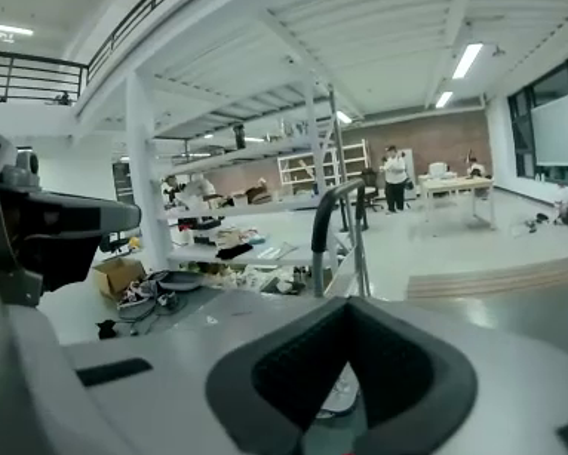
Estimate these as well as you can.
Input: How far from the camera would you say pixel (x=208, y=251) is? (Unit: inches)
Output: About 92.6 in from the camera.
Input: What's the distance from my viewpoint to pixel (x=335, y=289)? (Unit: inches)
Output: 29.0 in or so.
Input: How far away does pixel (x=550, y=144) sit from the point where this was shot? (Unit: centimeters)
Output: Roughly 203.4 cm from the viewpoint.
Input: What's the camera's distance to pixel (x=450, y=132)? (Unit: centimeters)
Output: Estimated at 404.2 cm.
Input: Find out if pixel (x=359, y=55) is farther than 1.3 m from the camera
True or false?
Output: True
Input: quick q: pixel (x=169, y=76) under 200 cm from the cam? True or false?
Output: False
